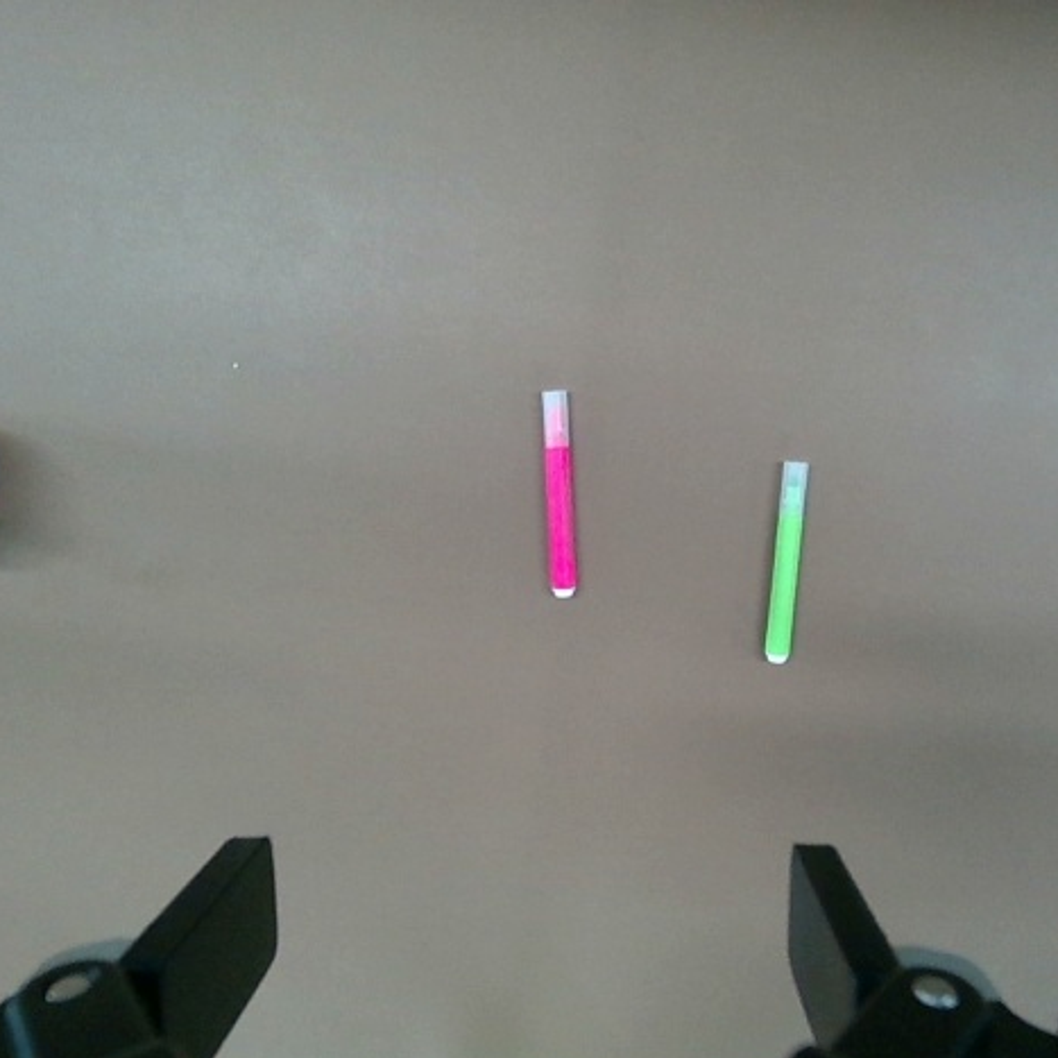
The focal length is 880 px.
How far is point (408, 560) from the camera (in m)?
0.574
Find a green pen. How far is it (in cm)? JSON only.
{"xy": [780, 562], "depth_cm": 56.2}
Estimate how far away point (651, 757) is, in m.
0.594
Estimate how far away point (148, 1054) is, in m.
0.095
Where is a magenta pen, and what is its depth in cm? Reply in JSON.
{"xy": [558, 492], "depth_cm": 55.6}
